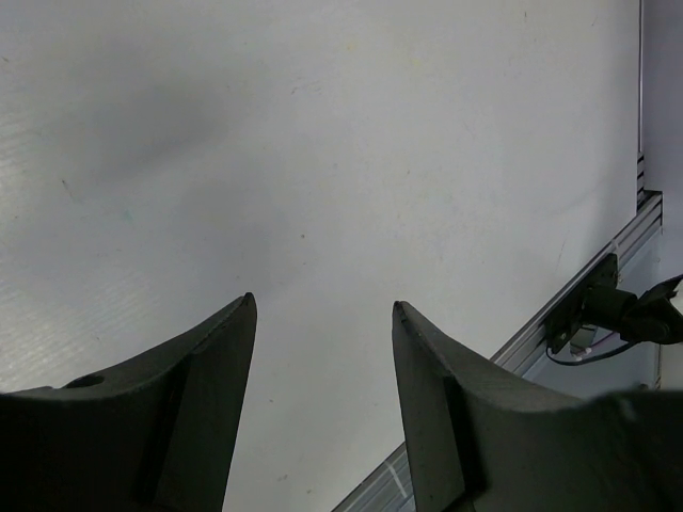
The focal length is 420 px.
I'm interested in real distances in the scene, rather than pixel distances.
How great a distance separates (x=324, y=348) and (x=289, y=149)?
0.18 metres

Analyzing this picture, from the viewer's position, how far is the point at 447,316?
0.47 m

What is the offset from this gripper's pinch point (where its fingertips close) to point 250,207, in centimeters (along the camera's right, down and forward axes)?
(-6.0, -5.5, 15.8)

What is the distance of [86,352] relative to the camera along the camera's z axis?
0.868 feet

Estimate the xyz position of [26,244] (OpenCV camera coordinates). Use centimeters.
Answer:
(-17.8, -0.8, 23.4)

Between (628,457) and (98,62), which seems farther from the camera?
(98,62)

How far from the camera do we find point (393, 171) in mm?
380

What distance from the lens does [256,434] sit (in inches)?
13.95

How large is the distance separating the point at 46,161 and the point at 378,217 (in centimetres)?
25.0

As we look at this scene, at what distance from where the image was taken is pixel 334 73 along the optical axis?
32.4 cm

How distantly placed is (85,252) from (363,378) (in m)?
0.27

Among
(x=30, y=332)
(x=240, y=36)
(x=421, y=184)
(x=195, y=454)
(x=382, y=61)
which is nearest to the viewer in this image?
(x=195, y=454)

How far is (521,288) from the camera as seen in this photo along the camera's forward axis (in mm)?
550

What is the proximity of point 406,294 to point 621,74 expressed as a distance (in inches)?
18.67

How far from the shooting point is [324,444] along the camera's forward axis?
402 millimetres

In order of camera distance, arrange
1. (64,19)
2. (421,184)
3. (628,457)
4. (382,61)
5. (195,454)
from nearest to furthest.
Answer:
(628,457)
(195,454)
(64,19)
(382,61)
(421,184)

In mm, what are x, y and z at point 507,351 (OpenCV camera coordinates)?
(226, 125, 560)

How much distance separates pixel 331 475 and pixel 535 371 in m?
0.36

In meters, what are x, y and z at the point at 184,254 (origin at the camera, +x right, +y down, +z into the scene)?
(-0.107, -0.003, 0.287)

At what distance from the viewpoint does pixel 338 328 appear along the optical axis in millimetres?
382

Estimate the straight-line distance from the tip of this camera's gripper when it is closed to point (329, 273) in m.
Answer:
0.21

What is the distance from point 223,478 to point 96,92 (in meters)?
0.23

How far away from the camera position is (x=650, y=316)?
0.55 m

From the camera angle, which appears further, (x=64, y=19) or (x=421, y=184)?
(x=421, y=184)

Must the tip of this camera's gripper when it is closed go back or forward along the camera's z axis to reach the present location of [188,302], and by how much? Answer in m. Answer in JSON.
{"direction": "forward", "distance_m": 0.147}

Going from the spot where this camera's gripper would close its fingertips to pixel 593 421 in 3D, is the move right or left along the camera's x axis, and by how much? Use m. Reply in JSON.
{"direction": "right", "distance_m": 0.029}

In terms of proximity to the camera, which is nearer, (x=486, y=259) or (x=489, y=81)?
(x=489, y=81)
